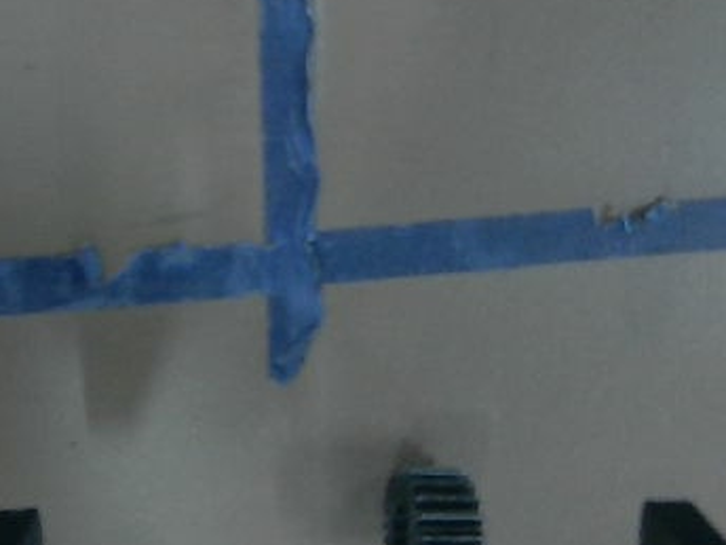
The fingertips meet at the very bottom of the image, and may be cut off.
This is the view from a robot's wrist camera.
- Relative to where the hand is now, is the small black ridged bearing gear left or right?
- Should be right.
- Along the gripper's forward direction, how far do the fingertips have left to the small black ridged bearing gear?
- Around 7 millimetres forward.
